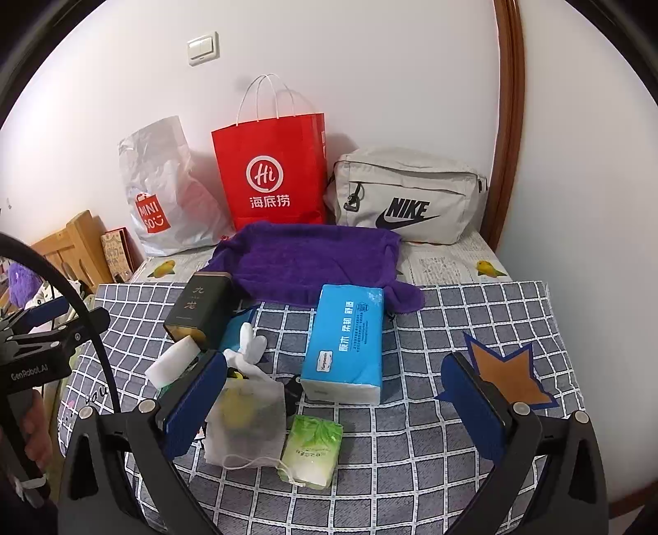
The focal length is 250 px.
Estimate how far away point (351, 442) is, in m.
0.244
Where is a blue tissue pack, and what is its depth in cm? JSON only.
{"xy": [341, 368], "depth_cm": 26.1}
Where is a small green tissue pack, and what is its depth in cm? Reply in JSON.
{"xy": [309, 459], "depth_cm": 20.8}
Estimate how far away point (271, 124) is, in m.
0.429
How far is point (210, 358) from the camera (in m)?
0.093
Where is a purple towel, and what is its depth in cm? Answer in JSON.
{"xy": [284, 264], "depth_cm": 49.8}
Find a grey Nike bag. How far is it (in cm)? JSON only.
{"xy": [419, 196], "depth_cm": 50.0}
